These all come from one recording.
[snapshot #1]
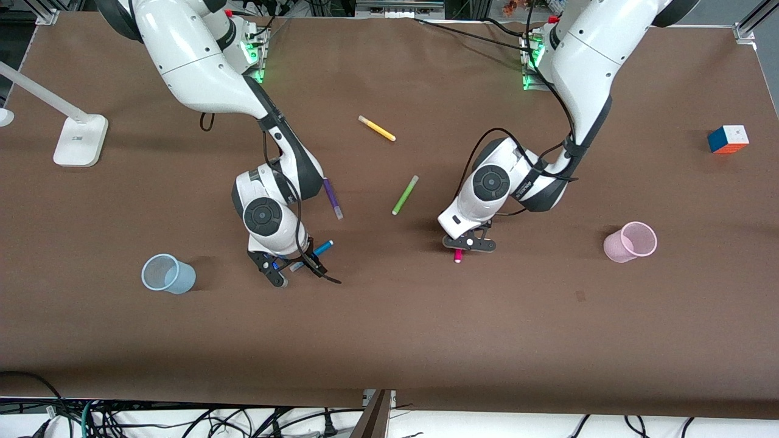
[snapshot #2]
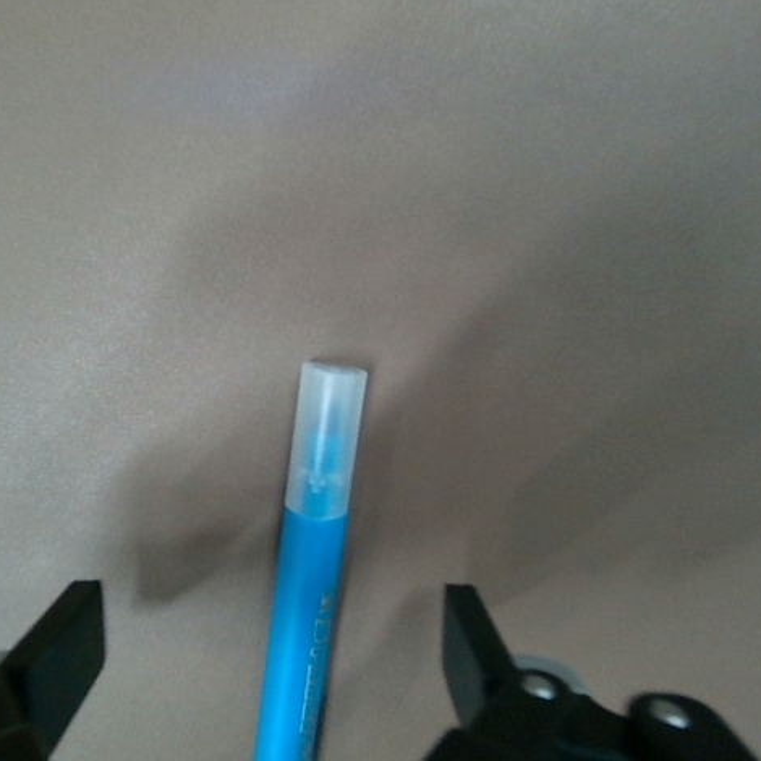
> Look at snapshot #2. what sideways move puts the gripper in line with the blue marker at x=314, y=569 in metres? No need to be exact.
Right 0.01 meters
